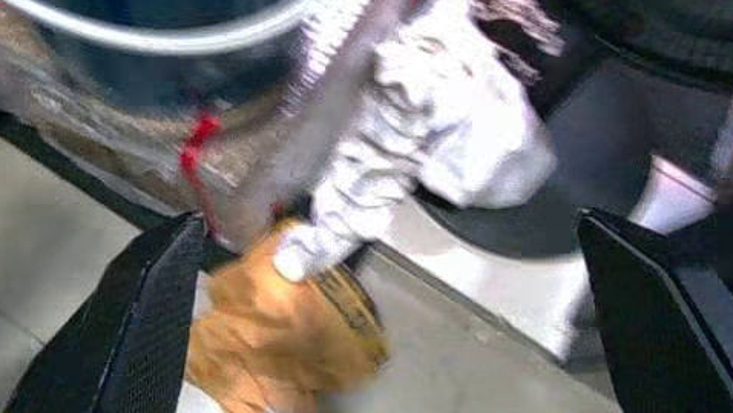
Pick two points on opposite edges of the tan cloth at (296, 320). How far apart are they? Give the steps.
True span ≈ 19.6 cm
Edge pixels: (202, 389), (354, 278)
Span in pixels = √((354 − 202)² + (389 − 278)²) = 188 px
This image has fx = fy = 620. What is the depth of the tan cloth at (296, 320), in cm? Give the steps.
Depth = focal length × true span ÷ span in pixels = 620 × 19.6 ÷ 188 = 64.6 cm
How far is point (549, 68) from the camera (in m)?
0.676
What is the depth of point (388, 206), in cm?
67.3
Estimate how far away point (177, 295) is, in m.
0.097
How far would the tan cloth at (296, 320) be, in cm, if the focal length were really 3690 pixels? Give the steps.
Depth = focal length × true span ÷ span in pixels = 3690 × 19.6 ÷ 188 = 384.7 cm
